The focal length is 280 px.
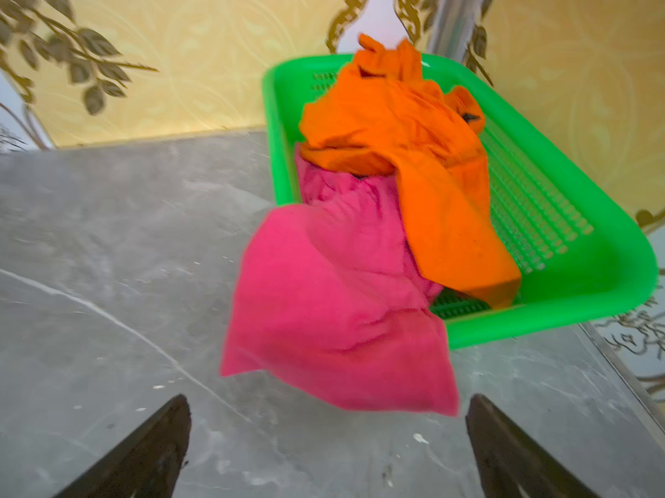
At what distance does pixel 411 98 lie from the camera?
333 millimetres

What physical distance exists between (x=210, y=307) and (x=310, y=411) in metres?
0.133

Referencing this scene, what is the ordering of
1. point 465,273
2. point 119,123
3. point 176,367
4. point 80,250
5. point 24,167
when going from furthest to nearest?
point 119,123 > point 24,167 > point 80,250 > point 465,273 > point 176,367

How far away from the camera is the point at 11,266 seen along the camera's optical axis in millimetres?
282

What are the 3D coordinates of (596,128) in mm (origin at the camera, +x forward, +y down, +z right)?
(351, -134, 312)

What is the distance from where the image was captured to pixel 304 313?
16.1 cm

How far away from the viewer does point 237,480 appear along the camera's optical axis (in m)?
0.197

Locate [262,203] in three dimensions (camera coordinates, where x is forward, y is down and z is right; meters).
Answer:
(0.369, -0.057, -0.095)

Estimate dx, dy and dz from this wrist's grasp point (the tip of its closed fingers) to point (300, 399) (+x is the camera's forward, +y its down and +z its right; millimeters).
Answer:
(138, 67, -23)

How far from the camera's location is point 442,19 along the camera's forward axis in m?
0.421

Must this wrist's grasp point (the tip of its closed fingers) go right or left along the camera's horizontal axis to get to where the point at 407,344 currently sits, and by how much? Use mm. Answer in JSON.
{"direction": "right", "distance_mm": 45}

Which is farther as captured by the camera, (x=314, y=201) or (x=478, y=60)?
(x=478, y=60)

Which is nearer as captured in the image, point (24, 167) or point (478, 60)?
point (24, 167)

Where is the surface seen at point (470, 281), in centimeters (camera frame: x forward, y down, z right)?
(26.5, 2.8, 12.6)

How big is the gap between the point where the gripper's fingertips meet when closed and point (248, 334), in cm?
8.1

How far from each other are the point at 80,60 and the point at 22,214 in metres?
0.211

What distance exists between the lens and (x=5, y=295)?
0.861 feet

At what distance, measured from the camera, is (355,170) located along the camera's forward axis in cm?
32.0

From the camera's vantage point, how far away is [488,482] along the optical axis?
8.3 cm

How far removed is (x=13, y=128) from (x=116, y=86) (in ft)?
0.492

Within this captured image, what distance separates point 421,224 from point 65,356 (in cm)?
33.7

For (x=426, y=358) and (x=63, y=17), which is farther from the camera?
(x=63, y=17)

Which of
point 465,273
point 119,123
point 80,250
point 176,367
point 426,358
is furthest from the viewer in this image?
point 119,123

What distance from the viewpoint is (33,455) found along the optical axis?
19.2 centimetres

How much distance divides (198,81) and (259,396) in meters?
0.426

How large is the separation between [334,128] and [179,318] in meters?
0.250

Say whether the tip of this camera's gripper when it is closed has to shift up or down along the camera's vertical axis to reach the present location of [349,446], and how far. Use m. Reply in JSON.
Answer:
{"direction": "down", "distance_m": 0.092}
